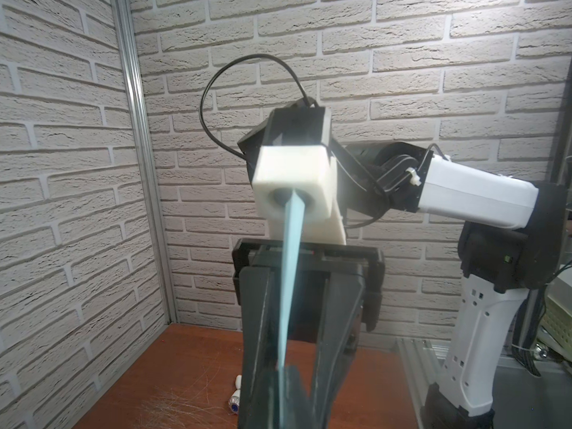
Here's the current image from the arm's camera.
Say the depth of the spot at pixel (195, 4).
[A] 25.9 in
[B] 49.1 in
[A] 25.9 in
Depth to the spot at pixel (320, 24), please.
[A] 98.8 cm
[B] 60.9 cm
[B] 60.9 cm
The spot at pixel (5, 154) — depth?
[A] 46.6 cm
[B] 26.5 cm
[A] 46.6 cm
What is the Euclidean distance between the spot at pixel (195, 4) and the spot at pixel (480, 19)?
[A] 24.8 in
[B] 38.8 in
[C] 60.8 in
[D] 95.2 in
[A] 24.8 in
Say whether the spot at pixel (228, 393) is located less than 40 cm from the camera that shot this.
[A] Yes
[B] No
[B] No
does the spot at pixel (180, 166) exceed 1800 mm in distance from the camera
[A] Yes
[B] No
[B] No
